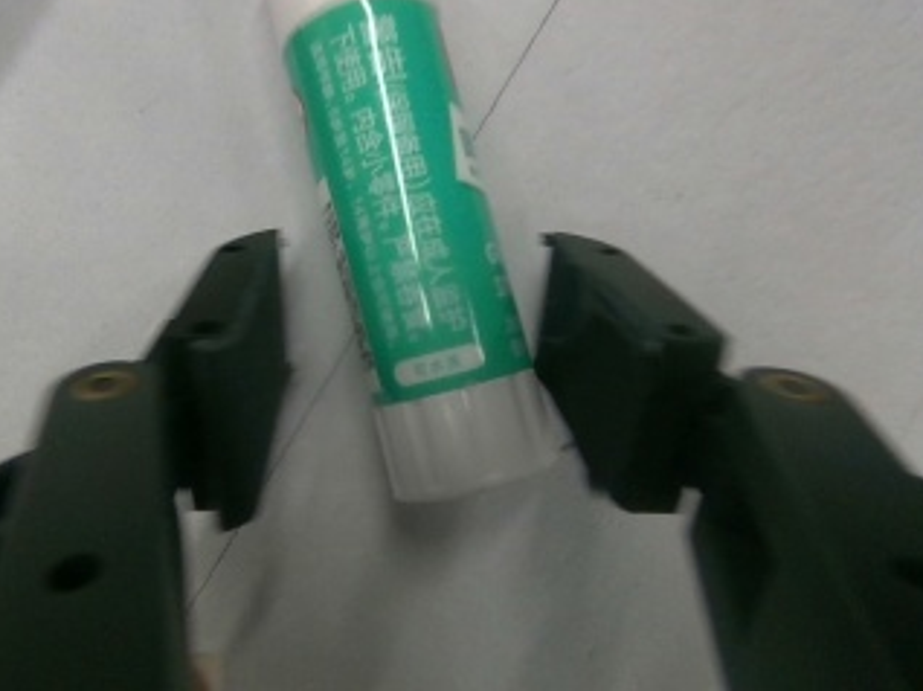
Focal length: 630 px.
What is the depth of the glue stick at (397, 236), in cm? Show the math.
True size ~ 2.2 cm
Edge pixels: (338, 251), (490, 213)
Apparent size = sqrt((490 - 338)**2 + (251 - 213)**2) = 157 px
Depth = focal length * true size / apparent size = 630 * 2.2 / 157 = 8.8 cm
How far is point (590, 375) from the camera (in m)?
0.08
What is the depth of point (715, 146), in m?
0.11
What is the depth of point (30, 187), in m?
0.11
